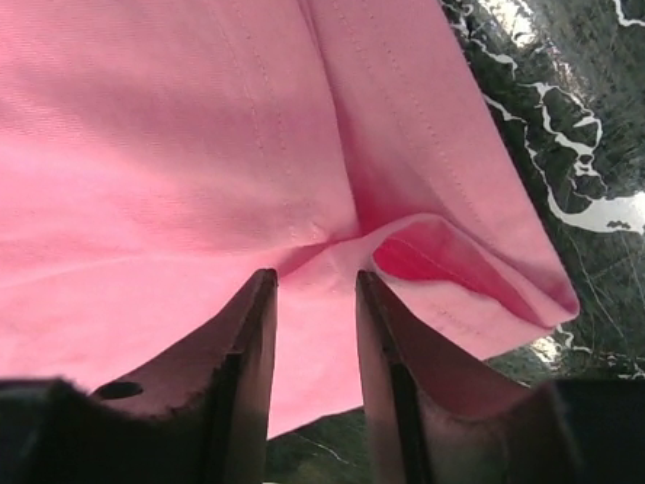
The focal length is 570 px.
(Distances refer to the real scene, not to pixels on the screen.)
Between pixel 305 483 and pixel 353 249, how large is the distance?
172 mm

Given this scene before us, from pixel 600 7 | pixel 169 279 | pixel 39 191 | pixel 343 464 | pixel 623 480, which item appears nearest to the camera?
pixel 623 480

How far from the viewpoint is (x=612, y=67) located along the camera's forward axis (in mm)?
136

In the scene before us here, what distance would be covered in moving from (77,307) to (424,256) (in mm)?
128

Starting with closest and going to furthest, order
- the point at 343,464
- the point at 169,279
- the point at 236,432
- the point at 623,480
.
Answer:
the point at 623,480, the point at 236,432, the point at 169,279, the point at 343,464

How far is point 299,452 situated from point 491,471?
0.240 m

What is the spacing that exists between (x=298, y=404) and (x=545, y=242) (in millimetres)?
117

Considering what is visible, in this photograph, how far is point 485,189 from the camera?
0.158 meters

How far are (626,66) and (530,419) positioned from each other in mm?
126

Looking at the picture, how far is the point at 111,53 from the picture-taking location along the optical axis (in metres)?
0.140

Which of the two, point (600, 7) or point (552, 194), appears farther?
point (552, 194)

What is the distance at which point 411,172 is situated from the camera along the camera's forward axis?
0.155m

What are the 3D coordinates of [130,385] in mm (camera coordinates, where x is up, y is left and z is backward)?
(-19, 26, -77)

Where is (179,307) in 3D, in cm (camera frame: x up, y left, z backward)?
(-2.3, 5.1, -20.5)

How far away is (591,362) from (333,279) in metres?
0.105

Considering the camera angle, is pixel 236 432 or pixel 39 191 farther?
pixel 39 191

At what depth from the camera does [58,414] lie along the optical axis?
3.6 centimetres

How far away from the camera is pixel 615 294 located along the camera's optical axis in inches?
7.34

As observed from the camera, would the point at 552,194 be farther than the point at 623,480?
Yes

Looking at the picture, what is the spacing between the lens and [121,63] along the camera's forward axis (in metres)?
0.142

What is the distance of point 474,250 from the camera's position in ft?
0.547

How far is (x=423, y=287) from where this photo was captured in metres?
0.172

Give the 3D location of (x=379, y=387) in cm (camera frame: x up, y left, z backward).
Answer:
(-2.5, -1.0, -9.9)
